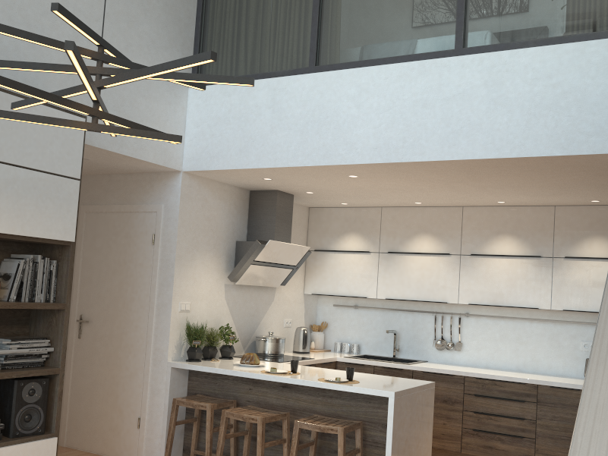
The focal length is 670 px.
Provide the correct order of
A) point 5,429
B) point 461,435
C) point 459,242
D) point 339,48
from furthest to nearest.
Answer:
point 459,242
point 461,435
point 339,48
point 5,429

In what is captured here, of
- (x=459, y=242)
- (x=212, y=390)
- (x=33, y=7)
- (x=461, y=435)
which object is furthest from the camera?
(x=459, y=242)

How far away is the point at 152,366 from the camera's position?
18.1 feet

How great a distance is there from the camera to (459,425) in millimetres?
5979

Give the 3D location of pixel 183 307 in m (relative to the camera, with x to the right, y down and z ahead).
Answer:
(-0.99, 0.66, 5.58)

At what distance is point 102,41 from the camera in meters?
2.40

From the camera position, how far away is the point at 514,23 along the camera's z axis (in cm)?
435

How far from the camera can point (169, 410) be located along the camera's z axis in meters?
5.40

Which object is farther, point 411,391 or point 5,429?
point 411,391

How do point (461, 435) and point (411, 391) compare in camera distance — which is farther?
point (461, 435)

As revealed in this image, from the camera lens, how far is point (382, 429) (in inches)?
184

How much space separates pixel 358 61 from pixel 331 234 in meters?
2.63

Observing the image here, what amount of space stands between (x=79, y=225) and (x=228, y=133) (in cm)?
174

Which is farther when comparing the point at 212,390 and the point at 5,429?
the point at 212,390

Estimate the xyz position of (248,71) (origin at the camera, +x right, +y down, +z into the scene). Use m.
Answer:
(-0.44, -1.24, 5.41)

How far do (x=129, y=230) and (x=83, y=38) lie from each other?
1713 millimetres

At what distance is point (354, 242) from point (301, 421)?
2790 mm

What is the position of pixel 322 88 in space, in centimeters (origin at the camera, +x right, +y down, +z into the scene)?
(14, -103, 498)

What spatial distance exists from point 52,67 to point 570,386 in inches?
189

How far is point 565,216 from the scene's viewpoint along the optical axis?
598 cm

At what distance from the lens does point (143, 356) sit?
556cm

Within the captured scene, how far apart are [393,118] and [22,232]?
248cm

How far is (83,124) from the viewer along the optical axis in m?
2.36
